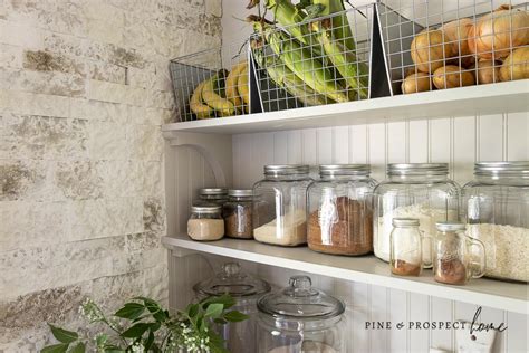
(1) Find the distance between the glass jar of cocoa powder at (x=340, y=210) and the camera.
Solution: 1.277 metres
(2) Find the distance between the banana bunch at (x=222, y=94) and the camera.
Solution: 1.501 metres
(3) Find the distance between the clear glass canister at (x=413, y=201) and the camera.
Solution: 1.234 metres
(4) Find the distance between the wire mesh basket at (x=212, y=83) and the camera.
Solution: 1.500 metres
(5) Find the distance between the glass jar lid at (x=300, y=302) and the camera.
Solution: 1.384 metres
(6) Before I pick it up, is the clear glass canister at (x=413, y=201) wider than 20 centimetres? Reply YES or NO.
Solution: NO
